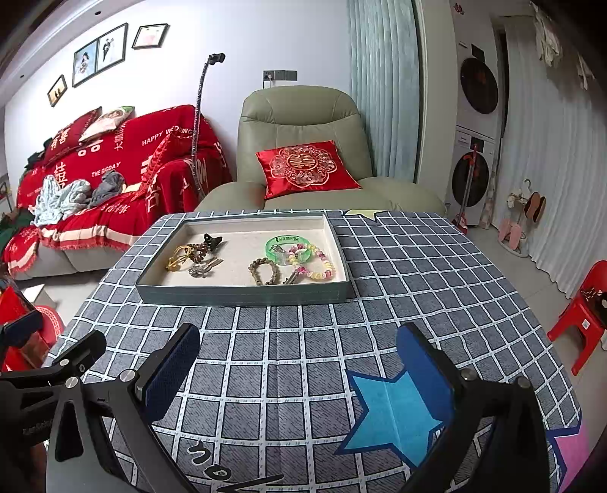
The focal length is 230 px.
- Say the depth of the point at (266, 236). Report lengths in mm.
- about 431 mm
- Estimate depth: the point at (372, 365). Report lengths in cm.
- about 21.2 cm
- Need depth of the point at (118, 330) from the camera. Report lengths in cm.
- about 23.6 cm
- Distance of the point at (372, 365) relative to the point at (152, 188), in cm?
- about 100.4 cm
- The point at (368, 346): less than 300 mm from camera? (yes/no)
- yes
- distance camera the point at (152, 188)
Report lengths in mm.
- about 818 mm
